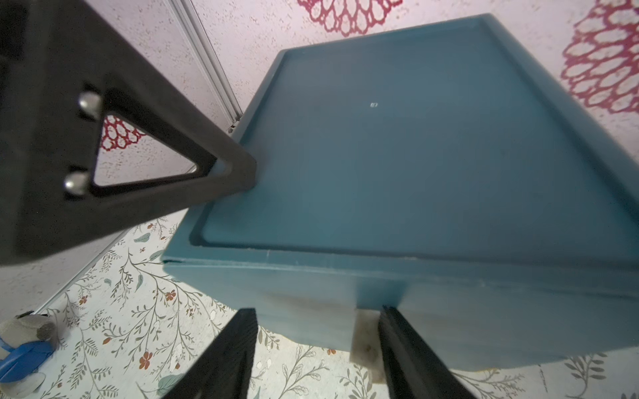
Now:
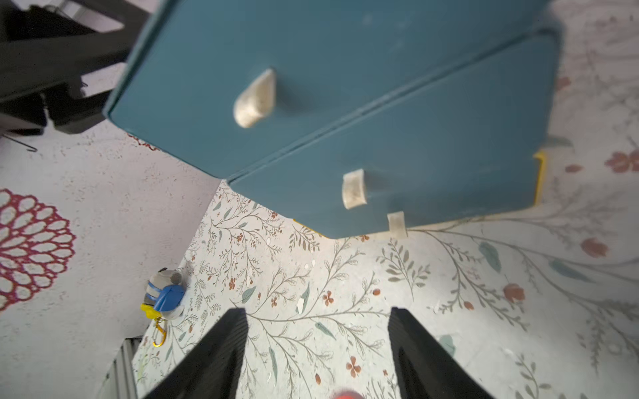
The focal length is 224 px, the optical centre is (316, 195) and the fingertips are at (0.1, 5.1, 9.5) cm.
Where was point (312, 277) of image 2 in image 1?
[264, 381]
